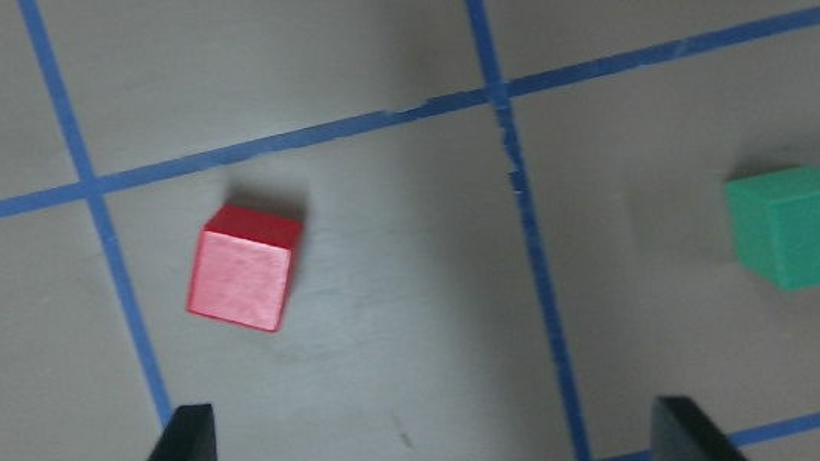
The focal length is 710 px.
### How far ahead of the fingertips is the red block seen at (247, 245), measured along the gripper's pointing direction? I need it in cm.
20.4 cm more.

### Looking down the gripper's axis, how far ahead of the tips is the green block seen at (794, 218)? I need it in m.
Approximately 0.204 m.

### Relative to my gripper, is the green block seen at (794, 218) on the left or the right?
Right, no doubt.

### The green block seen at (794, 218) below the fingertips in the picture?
No.

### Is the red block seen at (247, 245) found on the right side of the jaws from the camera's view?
no

